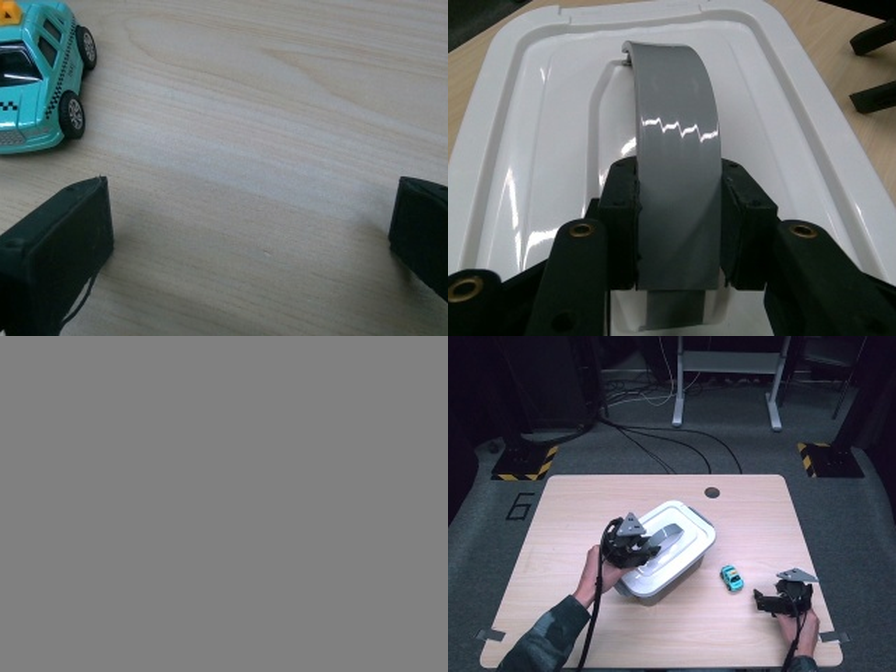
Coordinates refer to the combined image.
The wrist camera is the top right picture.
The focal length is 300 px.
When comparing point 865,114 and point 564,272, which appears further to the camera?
point 865,114

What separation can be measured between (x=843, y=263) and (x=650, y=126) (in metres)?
0.062

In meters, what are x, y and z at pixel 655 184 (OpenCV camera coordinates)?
(-0.005, 0.005, 0.092)

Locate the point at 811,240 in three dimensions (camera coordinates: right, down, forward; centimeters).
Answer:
(3.2, 1.6, 7.2)

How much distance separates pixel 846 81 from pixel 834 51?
52 mm

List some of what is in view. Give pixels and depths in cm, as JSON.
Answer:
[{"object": "grey arched handle", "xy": [676, 132], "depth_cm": 9.6}]

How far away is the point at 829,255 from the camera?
6.6 cm

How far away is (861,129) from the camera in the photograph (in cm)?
31.0

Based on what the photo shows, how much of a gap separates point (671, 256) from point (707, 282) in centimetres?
1.4

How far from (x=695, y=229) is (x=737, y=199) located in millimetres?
18

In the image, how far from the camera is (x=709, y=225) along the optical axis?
9.4 cm

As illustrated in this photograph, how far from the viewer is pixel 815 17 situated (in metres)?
0.408

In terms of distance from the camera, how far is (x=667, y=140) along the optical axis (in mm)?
95

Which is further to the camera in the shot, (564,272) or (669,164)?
(669,164)

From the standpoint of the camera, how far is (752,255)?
8.1cm

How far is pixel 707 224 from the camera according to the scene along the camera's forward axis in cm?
9.4

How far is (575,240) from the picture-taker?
2.60 inches

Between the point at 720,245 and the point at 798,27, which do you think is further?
the point at 798,27
